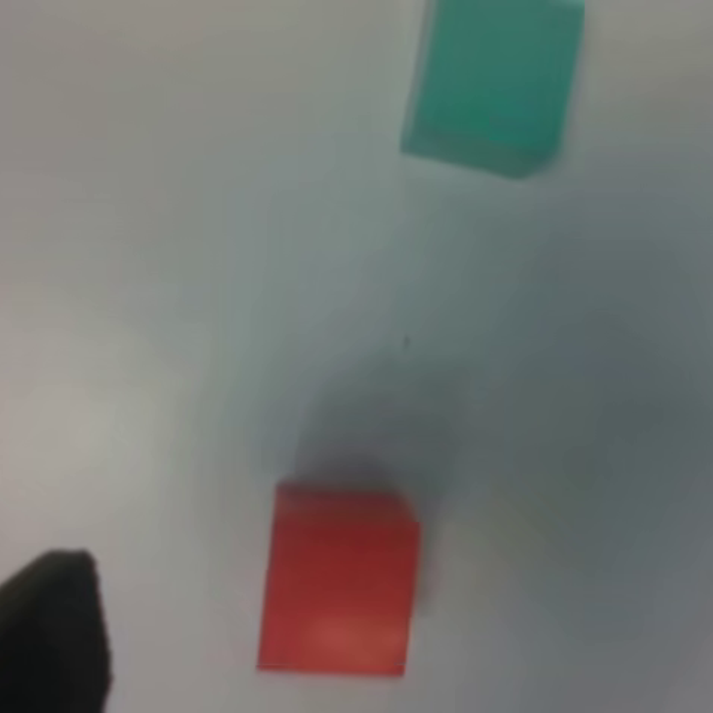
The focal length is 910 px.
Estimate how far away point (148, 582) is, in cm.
27.4
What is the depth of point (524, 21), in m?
0.246
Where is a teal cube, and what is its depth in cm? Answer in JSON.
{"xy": [495, 84], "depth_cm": 24.6}
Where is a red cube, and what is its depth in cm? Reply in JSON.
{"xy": [339, 578], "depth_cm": 24.3}
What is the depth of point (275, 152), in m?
0.280
